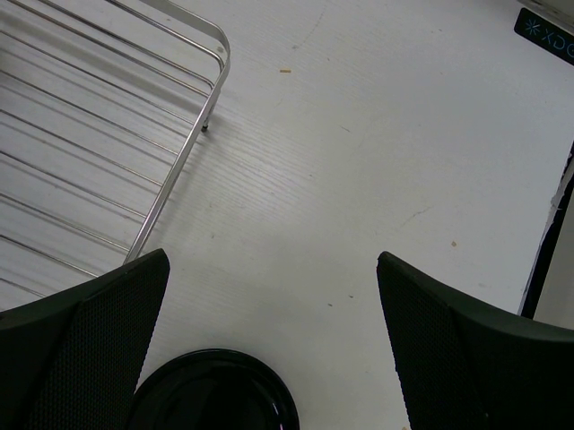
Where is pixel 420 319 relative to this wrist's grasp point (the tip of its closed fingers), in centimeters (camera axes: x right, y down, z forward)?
(4.5, 1.3, -4.7)

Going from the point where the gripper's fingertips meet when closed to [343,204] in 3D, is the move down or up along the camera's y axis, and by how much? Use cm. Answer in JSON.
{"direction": "up", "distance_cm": 3.2}

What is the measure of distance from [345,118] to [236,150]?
0.376 feet

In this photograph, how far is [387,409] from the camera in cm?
33.5

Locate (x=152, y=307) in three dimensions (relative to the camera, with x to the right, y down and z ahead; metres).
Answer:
(-0.051, 0.033, 0.131)

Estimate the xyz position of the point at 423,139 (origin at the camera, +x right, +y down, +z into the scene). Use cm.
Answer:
(14.2, -8.4, 36.4)

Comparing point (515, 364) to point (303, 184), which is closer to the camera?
point (515, 364)

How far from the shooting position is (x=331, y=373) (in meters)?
0.330

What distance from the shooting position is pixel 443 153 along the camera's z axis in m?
0.366

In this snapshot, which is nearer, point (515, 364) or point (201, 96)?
point (515, 364)

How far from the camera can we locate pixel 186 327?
0.314 metres

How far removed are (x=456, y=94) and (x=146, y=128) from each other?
32.0 centimetres

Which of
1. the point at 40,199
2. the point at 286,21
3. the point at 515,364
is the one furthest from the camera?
the point at 286,21

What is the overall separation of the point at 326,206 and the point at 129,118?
202mm

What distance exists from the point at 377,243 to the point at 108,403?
11.25 inches

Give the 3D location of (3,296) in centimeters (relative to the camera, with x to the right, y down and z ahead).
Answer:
(-24.1, 6.5, 29.4)

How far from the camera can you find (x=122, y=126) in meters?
0.321

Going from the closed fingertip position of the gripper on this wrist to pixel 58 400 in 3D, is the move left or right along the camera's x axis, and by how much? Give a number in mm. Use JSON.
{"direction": "left", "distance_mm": 45}

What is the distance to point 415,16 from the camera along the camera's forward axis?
374mm

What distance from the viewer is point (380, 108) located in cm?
36.0

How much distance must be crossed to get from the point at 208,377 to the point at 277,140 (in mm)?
225

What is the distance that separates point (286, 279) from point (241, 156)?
125 mm

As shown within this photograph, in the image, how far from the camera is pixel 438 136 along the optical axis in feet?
1.203

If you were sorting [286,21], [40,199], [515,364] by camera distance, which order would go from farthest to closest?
[286,21] → [40,199] → [515,364]

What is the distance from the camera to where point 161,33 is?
1.093 ft

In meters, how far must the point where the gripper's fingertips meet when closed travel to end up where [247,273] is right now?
0.182

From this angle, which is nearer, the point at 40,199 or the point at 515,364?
the point at 515,364
